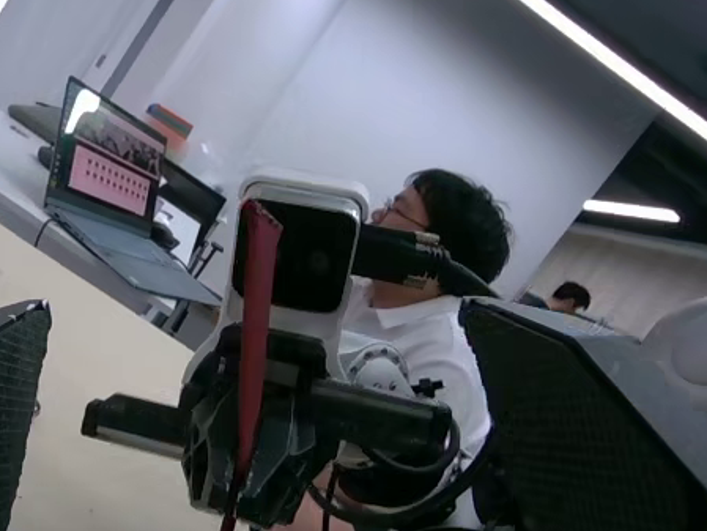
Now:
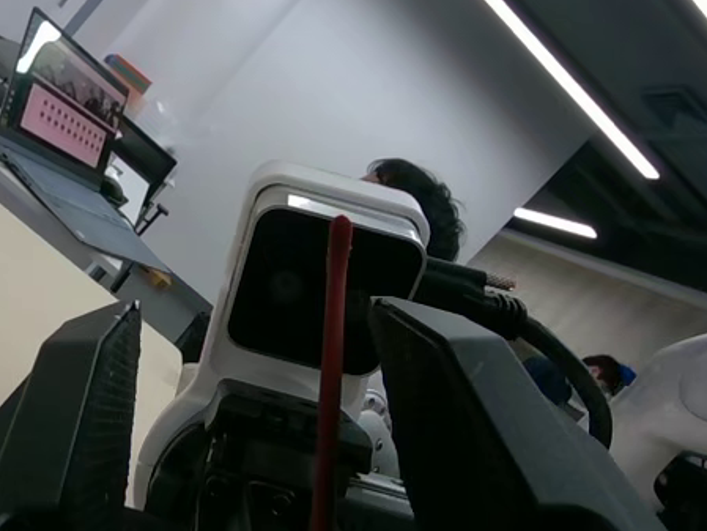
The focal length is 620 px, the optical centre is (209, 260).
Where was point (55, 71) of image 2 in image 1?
[96, 131]
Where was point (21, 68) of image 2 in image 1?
[66, 131]
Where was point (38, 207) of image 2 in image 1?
[92, 259]
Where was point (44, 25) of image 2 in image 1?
[82, 92]
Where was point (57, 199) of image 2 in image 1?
[109, 250]
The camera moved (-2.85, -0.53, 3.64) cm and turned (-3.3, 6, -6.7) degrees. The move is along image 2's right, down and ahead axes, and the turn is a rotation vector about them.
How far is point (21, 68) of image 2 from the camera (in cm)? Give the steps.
Same point in image 1: (66, 131)
Lens distortion: small
Corrected for the turn = (66, 131) rotated by (3.3, -6, 6.7) degrees = (12, 68)
Shift in x = 12 - 21 = -9 px, too small to triangulate
Depth by eye: about 102.7 cm
